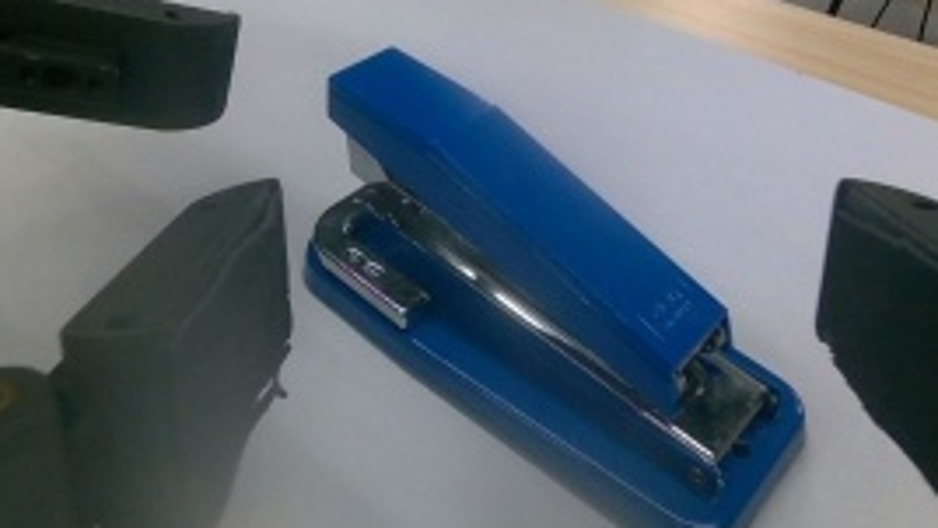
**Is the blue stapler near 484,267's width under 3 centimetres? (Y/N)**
N

